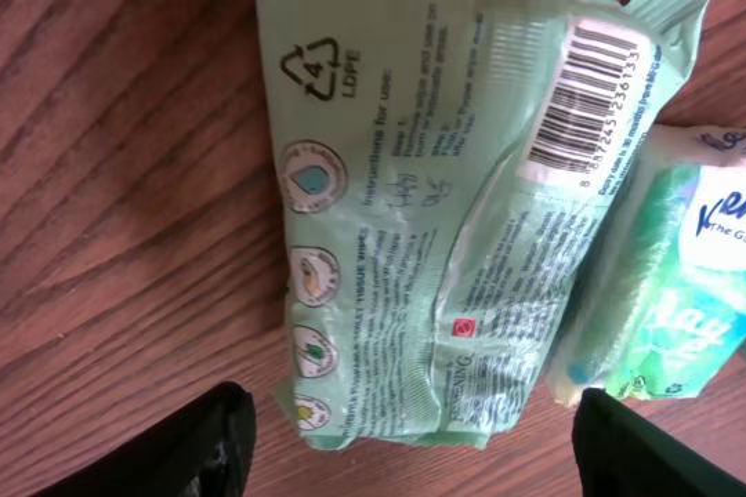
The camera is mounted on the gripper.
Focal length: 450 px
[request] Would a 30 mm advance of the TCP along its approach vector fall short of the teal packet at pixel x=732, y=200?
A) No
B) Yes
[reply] A
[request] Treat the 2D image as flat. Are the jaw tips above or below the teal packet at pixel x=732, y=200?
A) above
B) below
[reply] B
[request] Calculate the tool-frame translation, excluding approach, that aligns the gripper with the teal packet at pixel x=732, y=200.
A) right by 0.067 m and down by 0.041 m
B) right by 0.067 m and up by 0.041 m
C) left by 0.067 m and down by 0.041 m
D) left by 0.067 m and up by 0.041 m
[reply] B
